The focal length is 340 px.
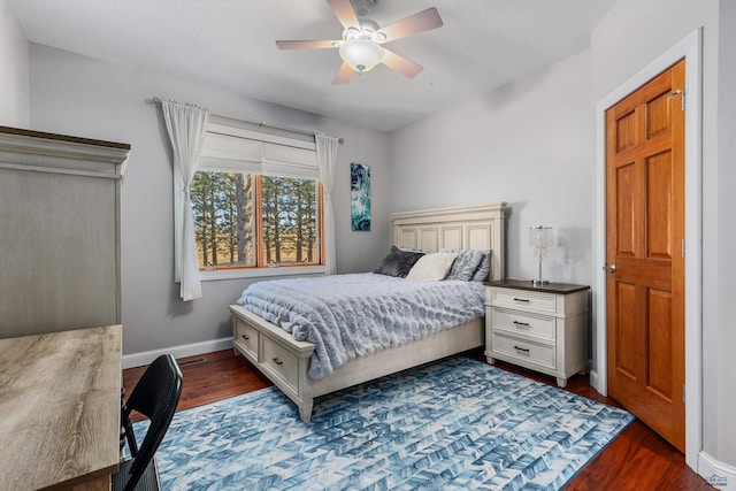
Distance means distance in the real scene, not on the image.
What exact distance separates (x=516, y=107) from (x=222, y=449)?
365 cm

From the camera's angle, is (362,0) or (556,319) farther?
(556,319)

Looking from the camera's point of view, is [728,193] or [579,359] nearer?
[728,193]

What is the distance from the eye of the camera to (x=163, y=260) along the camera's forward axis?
127 inches

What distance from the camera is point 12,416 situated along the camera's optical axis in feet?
2.19

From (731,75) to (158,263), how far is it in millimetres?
4016

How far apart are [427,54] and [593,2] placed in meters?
1.16

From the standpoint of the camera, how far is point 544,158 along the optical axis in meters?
3.13

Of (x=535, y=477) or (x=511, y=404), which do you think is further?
(x=511, y=404)

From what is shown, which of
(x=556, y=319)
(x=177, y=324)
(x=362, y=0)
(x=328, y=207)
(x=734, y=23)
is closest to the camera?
(x=734, y=23)

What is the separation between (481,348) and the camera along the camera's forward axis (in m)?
3.40

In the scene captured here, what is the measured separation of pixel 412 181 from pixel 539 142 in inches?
67.6

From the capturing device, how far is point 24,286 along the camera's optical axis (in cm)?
122

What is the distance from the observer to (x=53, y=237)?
1263 mm

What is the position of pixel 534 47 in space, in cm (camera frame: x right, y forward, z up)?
(135, 279, 161)

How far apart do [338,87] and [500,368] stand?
3040 millimetres

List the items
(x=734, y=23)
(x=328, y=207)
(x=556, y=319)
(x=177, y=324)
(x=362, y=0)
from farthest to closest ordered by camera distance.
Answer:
(x=328, y=207), (x=177, y=324), (x=556, y=319), (x=362, y=0), (x=734, y=23)

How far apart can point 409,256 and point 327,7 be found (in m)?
2.39

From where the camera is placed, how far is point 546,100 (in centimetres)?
312

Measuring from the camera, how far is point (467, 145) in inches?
152

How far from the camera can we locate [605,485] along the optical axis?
5.02 feet

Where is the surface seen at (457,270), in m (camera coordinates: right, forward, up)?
(0.89, 3.42, -0.25)

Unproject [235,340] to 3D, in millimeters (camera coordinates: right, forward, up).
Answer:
(-1267, 3271, -911)
